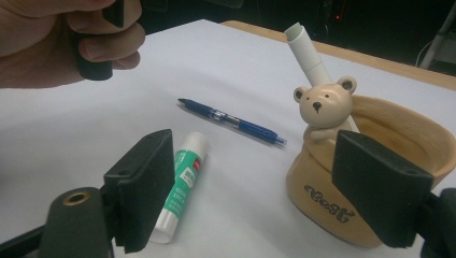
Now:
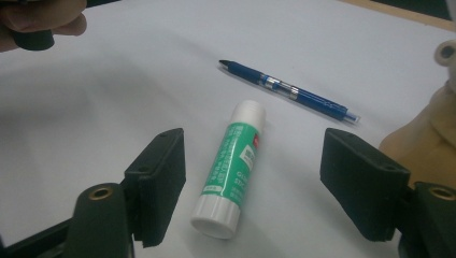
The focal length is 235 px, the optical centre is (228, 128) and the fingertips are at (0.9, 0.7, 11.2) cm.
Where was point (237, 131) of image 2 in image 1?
[180, 157]
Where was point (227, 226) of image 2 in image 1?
[166, 232]
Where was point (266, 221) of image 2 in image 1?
[201, 228]
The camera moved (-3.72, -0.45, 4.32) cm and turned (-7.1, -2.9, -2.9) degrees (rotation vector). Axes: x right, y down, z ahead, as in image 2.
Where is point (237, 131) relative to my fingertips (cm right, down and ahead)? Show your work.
Same point in image 1: (180, 157)
Lens distortion: small
Without the rotation = (180, 157) rotated by (7.1, 2.9, 2.9) degrees = (192, 125)
Shift in x = 192 − 237 = -45 px
Pixels from centre = 192 − 228 = -36 px
Depth = (focal length × move right − pixels from centre × move ahead) / shift = (235 × (-3.72) − (-36) × 4.32) / (-45) = (-874.2 − (-155.52)) / (-45) = -718.68 / (-45) = 16.0 cm
Right of the camera = (x − centre x) × depth / focal length = (237 − 228) × 16.0 / 235 = 0.6 cm
Down from the camera = (y − centre y) × depth / focal length = (131 − 128) × 16.0 / 235 = 0.2 cm
Offset = (right, down, depth) − fingertips = (0.6, 0.2, 16.0) − (0.9, 0.7, 11.2) = (-0.3, -0.5, 4.8) cm
Would the fingertips close on that exact spot? no
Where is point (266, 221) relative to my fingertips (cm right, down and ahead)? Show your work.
Same point in image 1: (201, 228)
Lens distortion: small
Without the rotation = (201, 228) rotated by (7.1, 2.9, 2.9) degrees = (210, 194)
Shift in x = 210 − 266 = -56 px
Pixels from centre = 210 − 228 = -18 px
Depth = (focal length × move right − pixels from centre × move ahead) / shift = (235 × (-3.72) − (-18) × 4.32) / (-56) = (-874.2 − (-77.76)) / (-56) = -796.44 / (-56) = 14.2 cm
Right of the camera = (x − centre x) × depth / focal length = (266 − 228) × 14.2 / 235 = 2.3 cm
Down from the camera = (y − centre y) × depth / focal length = (221 − 128) × 14.2 / 235 = 5.6 cm
Offset = (right, down, depth) − fingertips = (2.3, 5.6, 14.2) − (0.9, 0.7, 11.2) = (1.4, 4.9, 3.0) cm
Would the fingertips close on that exact spot? no
